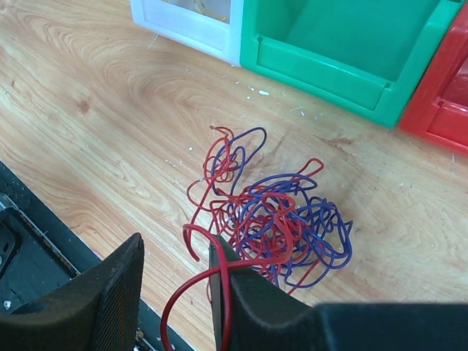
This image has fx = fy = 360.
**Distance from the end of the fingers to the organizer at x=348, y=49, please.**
21.7 centimetres.

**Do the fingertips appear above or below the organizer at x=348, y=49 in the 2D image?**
Below.

